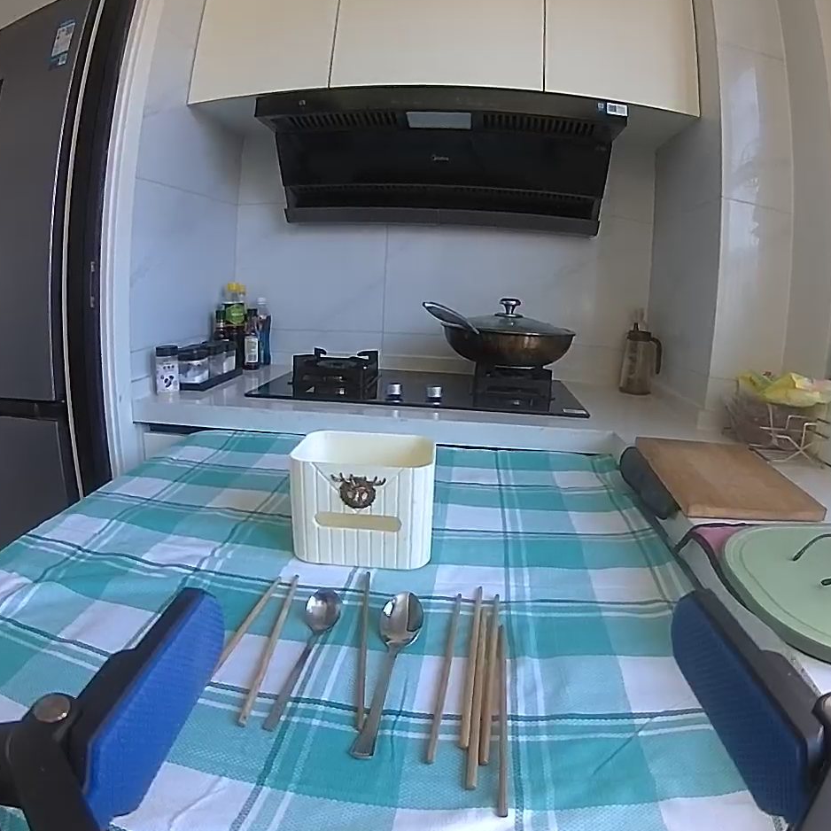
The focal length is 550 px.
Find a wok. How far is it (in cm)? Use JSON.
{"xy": [510, 338], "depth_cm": 116.4}
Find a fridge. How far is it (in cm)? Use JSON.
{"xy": [9, 242], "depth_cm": 93.0}
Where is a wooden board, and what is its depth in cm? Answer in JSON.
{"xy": [722, 482], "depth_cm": 68.5}
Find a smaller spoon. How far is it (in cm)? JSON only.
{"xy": [323, 606], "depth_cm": 48.7}
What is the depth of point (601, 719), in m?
0.373
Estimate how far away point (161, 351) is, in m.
1.090
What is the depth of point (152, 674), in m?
0.080
